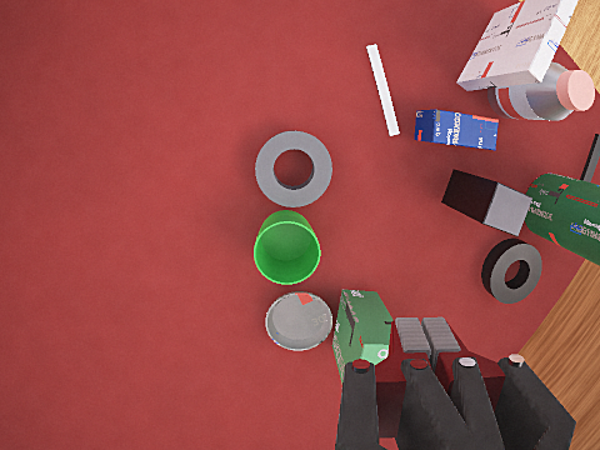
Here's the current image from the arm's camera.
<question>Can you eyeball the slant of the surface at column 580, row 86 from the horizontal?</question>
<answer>about 0 deg</answer>
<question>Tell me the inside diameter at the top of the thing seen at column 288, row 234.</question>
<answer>about 5 cm</answer>
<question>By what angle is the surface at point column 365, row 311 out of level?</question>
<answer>about 90 deg</answer>
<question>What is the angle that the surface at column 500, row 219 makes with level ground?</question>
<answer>about 0 deg</answer>
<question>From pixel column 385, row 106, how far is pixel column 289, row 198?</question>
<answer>about 11 cm</answer>
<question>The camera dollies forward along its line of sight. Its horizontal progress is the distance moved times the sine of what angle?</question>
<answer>about 15 deg</answer>
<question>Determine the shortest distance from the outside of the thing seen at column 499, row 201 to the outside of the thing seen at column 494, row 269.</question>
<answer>about 5 cm</answer>
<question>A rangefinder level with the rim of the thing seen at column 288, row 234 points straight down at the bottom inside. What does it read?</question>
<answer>about 4 cm</answer>
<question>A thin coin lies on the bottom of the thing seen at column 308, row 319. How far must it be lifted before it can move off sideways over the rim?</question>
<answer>about 1 cm</answer>
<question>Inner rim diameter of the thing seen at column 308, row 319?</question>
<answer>about 6 cm</answer>
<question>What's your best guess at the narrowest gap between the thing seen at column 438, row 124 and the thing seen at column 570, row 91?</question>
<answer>about 2 cm</answer>
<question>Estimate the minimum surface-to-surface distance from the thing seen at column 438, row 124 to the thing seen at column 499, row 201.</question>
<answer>about 2 cm</answer>
